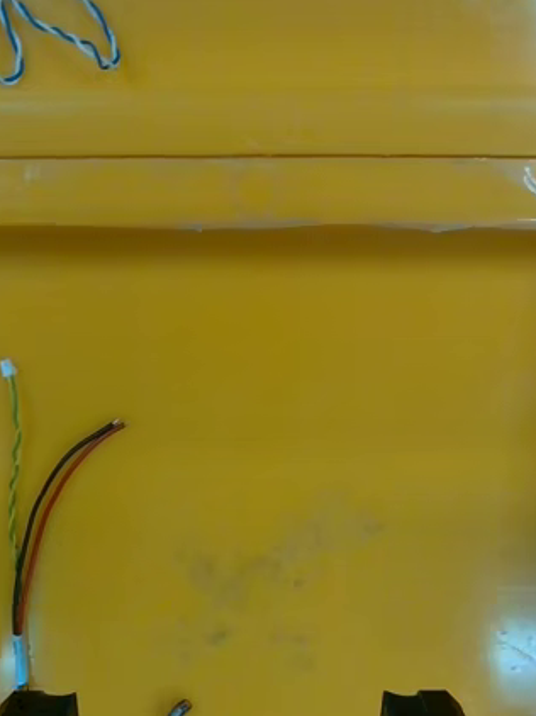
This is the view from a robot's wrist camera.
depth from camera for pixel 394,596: 0.259 metres
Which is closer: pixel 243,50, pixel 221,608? pixel 243,50
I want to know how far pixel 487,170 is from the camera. 0.160 metres
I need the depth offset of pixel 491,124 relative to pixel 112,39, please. -0.051 metres
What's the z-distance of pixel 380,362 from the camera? 0.237 metres
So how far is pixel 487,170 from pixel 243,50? 0.094 metres
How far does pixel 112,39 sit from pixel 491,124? 0.120 metres
